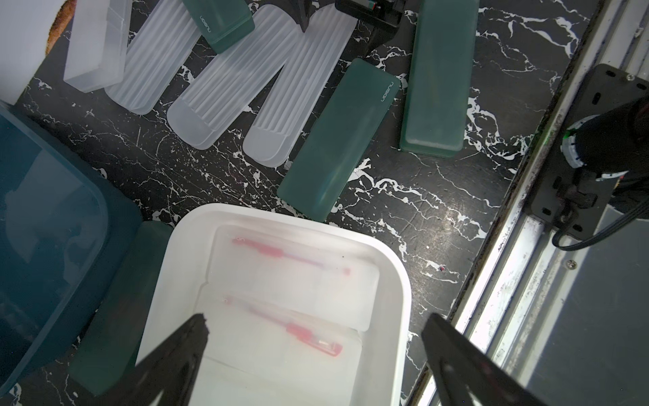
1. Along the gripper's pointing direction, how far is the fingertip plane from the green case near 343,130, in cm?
22.2 centimetres.
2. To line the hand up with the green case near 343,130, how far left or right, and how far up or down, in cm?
Right 3.2 centimetres and up 3.1 centimetres.
